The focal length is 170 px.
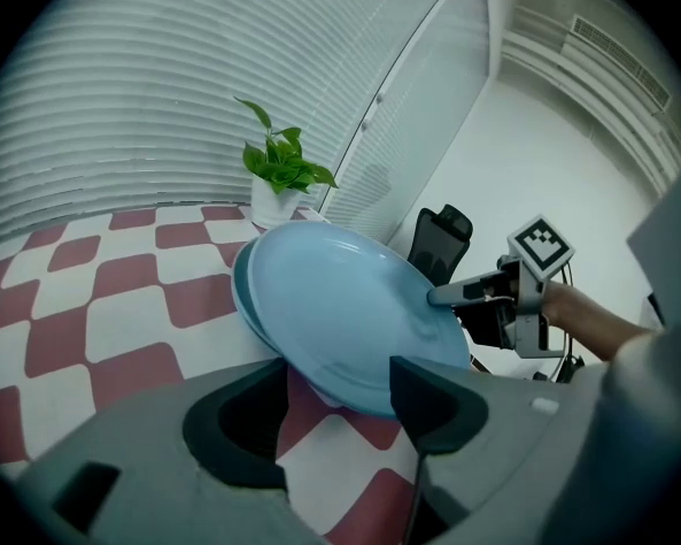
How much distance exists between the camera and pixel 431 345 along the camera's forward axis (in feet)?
0.499

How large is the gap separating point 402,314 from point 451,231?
1.333 m

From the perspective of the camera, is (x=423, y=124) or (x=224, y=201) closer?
(x=224, y=201)

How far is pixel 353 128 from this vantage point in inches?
18.67

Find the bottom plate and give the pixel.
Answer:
[240, 300]

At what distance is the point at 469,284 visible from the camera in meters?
0.186

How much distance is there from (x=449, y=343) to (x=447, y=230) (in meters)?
1.322

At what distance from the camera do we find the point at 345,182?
2.075 feet

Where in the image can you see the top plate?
(342, 317)

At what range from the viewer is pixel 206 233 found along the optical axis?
245 millimetres

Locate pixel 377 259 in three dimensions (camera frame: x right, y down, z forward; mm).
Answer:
(46, -17, 214)

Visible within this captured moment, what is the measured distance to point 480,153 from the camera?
1.073m

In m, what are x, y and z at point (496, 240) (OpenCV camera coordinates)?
(1.358, -0.280, 1.198)

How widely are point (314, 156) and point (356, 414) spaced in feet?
1.982

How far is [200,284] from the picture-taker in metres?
0.175

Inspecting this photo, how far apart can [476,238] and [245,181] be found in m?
1.694

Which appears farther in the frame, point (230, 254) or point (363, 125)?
point (363, 125)

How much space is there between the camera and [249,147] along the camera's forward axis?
266 millimetres

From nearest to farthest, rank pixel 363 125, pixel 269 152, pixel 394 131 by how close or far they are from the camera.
pixel 269 152 < pixel 363 125 < pixel 394 131
